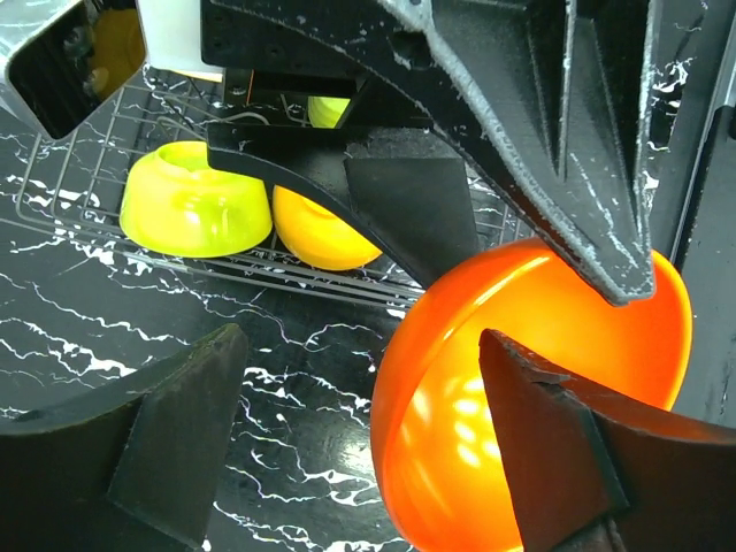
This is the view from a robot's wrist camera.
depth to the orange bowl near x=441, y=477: 161 millimeters.
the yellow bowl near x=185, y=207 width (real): 100 millimeters.
